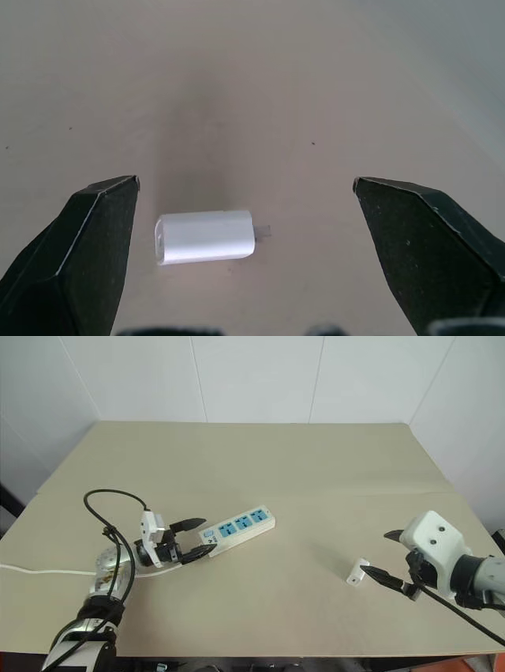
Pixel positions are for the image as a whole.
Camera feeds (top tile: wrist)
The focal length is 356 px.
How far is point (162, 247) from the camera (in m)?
0.18
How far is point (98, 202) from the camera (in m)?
0.07
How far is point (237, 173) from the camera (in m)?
0.23
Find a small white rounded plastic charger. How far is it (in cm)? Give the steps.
Location: (205, 236)
Opposite edges: (209, 211), (213, 260)
Size in the image = sqrt((213 - 209)**2 + (260 - 211)**2) = 49 px
Physical size ~ 2.6 cm
Distance = focal length * physical size / size in the image = 356 * 2.6 / 49 = 18.9 cm
